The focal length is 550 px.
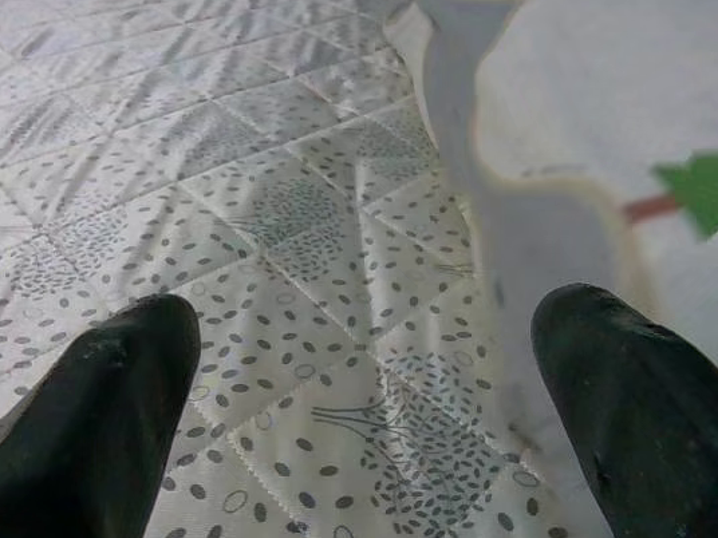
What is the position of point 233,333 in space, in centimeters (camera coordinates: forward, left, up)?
(30.4, 7.0, -3.7)

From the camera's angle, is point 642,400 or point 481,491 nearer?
point 642,400

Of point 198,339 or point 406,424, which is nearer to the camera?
point 198,339

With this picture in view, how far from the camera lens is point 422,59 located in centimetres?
45.1

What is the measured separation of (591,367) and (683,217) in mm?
120

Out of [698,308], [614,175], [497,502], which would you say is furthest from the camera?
[497,502]

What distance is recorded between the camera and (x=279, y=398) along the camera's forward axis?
0.277 metres

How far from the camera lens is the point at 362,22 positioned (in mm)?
665

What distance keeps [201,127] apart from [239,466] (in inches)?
12.32

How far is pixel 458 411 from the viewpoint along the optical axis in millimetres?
284

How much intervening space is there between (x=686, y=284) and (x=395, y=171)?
30.3cm

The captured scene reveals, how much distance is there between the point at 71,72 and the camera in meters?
0.530

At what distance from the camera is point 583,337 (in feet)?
0.283

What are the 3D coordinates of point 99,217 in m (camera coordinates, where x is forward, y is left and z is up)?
(0.369, 0.178, 0.035)

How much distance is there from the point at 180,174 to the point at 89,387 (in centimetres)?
37.2

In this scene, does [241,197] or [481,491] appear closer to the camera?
[481,491]

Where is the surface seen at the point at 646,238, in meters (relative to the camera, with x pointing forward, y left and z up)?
(0.179, -0.091, 0.009)

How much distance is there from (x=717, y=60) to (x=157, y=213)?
1.055 feet

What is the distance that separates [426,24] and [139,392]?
0.429 meters

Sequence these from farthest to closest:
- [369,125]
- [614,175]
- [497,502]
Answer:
[369,125]
[497,502]
[614,175]

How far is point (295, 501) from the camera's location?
0.238 metres

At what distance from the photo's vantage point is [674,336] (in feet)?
0.257

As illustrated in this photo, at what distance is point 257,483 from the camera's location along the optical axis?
0.242 m
